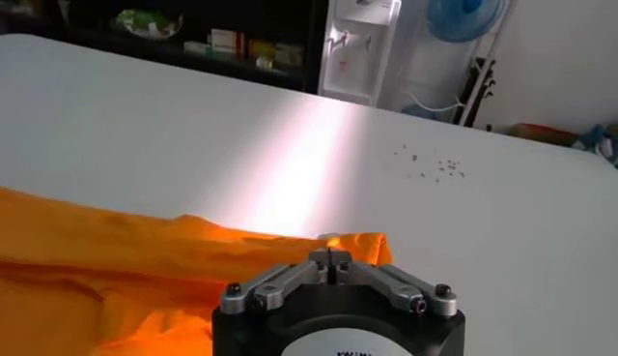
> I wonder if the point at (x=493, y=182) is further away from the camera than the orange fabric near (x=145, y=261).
yes
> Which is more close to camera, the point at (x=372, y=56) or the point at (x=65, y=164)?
point at (x=65, y=164)
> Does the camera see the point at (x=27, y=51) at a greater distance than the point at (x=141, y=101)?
yes
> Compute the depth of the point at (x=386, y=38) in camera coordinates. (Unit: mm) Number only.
1362
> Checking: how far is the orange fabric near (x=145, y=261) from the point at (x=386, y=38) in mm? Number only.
1368
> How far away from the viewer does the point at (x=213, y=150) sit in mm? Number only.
425
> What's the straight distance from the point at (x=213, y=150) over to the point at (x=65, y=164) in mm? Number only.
169
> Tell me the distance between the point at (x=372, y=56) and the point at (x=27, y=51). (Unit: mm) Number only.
1209
